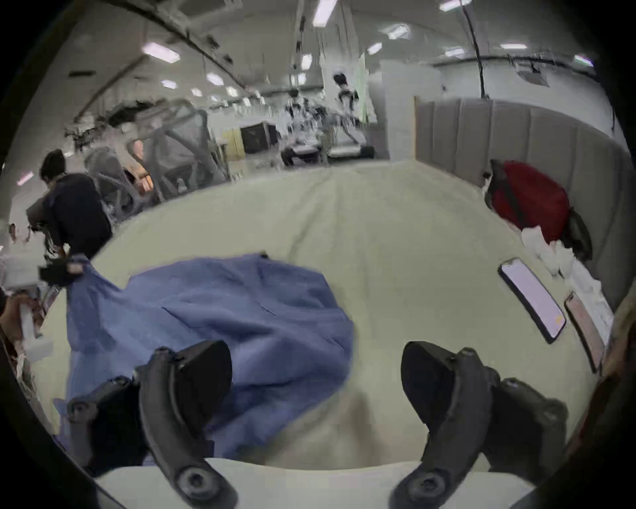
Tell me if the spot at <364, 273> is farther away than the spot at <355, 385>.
Yes.
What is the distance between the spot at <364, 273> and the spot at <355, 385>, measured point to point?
14.7 cm.
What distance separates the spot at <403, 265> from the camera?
25.5 cm.
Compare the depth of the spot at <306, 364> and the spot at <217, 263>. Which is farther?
The spot at <217, 263>.
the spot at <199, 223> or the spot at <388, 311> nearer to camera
The spot at <388, 311>.
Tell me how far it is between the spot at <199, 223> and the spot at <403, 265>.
52.9 cm.
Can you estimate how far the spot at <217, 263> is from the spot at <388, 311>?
26.1 cm.
